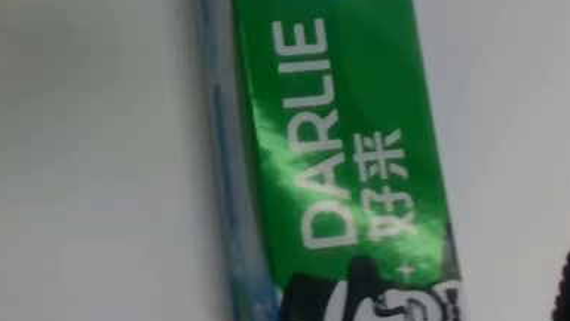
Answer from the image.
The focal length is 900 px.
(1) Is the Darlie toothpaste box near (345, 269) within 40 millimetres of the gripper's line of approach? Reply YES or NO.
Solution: NO.
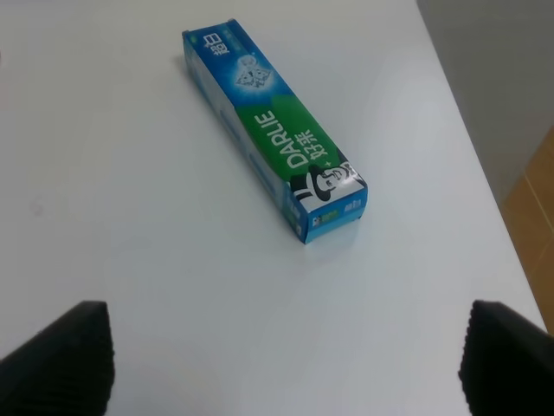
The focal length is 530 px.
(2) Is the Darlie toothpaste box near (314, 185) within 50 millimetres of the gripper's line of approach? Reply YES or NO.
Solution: NO.
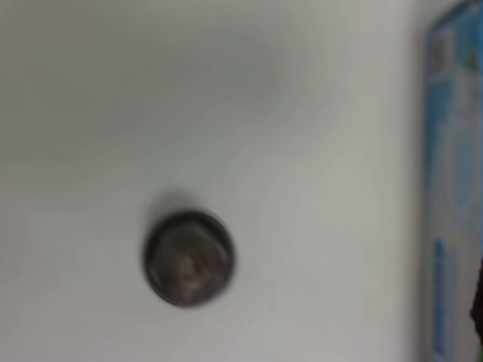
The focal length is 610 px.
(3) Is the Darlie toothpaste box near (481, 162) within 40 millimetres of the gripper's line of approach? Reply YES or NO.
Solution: NO.
